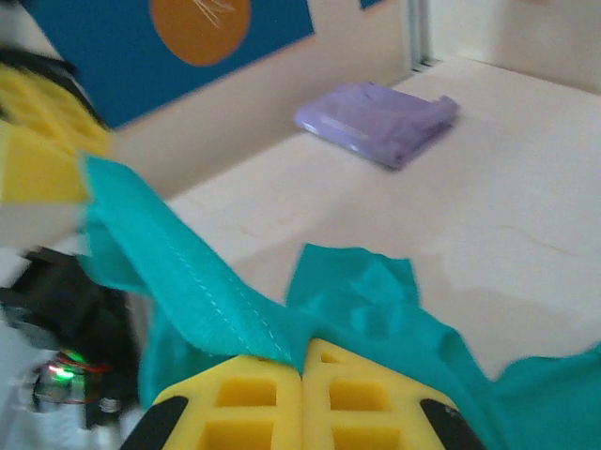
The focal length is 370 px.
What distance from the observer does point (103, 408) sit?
39.4 cm

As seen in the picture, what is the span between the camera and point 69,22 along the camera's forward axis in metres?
0.515

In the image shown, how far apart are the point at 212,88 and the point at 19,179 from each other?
1.872ft

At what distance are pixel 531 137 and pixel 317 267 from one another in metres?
0.365

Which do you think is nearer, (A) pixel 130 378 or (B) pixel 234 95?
(A) pixel 130 378

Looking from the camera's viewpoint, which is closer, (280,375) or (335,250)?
(280,375)

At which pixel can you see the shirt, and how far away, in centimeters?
(394, 309), 36.2 centimeters

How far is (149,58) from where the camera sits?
587 mm

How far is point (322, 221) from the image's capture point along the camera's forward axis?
0.520 meters

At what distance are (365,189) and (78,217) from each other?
521mm

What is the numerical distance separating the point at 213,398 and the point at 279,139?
2.452 feet

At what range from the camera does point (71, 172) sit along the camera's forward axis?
14.4 cm

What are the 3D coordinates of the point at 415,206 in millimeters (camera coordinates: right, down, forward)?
(155, -24, 491)

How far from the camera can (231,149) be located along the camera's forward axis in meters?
0.740

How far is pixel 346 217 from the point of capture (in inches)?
20.14

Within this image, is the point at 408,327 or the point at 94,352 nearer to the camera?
the point at 408,327

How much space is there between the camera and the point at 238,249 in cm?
52.4

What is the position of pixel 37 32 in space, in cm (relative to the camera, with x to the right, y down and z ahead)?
(-36.0, -26.6, 50.4)
